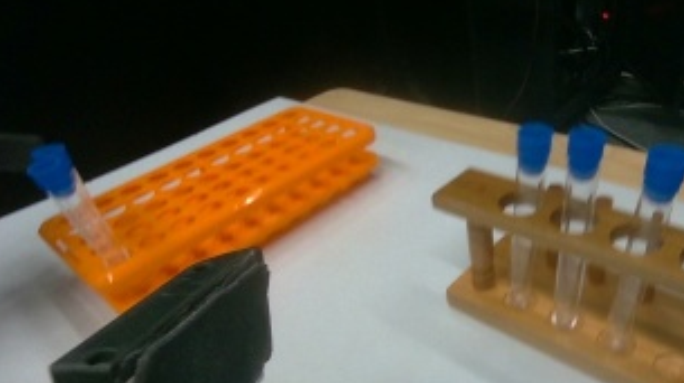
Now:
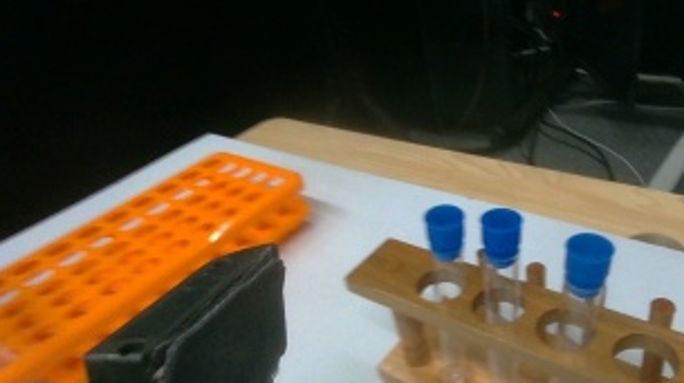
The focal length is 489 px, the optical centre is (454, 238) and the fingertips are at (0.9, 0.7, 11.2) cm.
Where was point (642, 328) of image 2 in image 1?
out of view
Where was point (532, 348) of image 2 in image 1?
[605, 251]
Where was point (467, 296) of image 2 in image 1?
[545, 212]
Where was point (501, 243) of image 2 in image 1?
[585, 156]
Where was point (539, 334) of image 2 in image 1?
[611, 243]
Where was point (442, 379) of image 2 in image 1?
[507, 302]
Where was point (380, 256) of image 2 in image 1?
[463, 180]
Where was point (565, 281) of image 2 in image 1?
[642, 189]
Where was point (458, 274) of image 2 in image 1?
[539, 190]
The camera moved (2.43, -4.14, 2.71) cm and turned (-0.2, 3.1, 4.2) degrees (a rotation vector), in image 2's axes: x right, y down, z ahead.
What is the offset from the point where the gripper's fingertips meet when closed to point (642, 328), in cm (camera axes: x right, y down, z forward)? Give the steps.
In image 1: out of view, so can't triangulate
Depth by eye ~ 18.6 cm
Right of the camera = (x - centre x) * depth / focal length = (642 - 454) * 18.6 / 489 = 7.2 cm
Down from the camera = (y - centre y) * depth / focal length = (328 - 238) * 18.6 / 489 = 3.4 cm
Offset = (right, down, depth) - fingertips = (7.2, 3.4, 18.6) - (0.9, 0.7, 11.2) = (6.3, 2.7, 7.4) cm
Between the fingers? no
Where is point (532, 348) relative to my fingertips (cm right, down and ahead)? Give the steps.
In image 1: (605, 251)
Lens distortion: small
With the camera's turn undone = (605, 251) rotated by (0.2, -3.1, -4.2) degrees = (577, 239)
Shift in y = 239 - 348 = -109 px
Pixels from centre = 239 - 238 = 1 px
Depth = (focal length * move down - pixels from centre * move ahead) / shift = (489 * (-4.14) - 1 * 2.71) / (-109) = (-2024.46 - 2.71) / (-109) = -2027.17 / (-109) = 18.6 cm
Right of the camera = (x - centre x) * depth / focal length = (532 - 454) * 18.6 / 489 = 3.0 cm
Down from the camera = (y - centre y) * depth / focal length = (348 - 238) * 18.6 / 489 = 4.2 cm
Offset = (right, down, depth) - fingertips = (3.0, 4.2, 18.6) - (0.9, 0.7, 11.2) = (2.1, 3.5, 7.4) cm
Between the fingers? no
